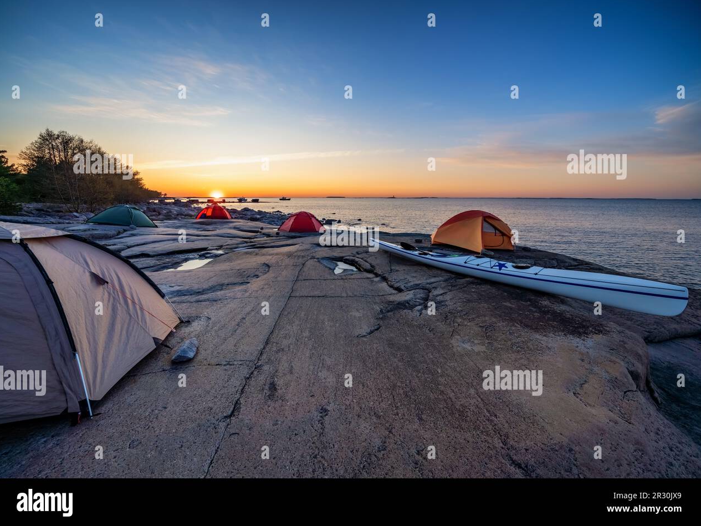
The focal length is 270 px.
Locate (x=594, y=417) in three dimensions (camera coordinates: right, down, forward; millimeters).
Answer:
(2651, 1677, 2974)

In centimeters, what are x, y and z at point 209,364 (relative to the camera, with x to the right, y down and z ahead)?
(-210, 152, 405)

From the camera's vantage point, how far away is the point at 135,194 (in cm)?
5097

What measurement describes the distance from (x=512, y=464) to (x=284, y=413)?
2.30 m

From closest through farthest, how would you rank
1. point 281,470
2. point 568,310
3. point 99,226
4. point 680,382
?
1. point 281,470
2. point 680,382
3. point 568,310
4. point 99,226

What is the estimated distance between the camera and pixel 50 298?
3153 millimetres

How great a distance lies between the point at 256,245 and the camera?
14555 mm

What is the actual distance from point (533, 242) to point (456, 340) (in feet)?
81.5

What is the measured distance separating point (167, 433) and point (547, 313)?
6.60 m

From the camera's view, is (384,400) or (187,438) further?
(384,400)

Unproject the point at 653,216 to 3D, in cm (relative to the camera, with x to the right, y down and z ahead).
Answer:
(6078, -921, 5511)

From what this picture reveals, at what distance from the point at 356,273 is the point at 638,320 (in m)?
7.01

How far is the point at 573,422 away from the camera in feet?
9.57

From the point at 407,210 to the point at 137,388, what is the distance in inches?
3064

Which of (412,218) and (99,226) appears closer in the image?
(99,226)

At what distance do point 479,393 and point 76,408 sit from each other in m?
4.63

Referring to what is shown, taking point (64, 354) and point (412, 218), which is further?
point (412, 218)

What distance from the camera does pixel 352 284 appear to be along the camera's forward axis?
8008 millimetres

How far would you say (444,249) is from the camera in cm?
1349

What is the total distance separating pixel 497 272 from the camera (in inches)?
291

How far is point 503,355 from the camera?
420 cm

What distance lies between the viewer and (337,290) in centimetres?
744

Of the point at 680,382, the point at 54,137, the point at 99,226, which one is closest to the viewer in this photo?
the point at 680,382
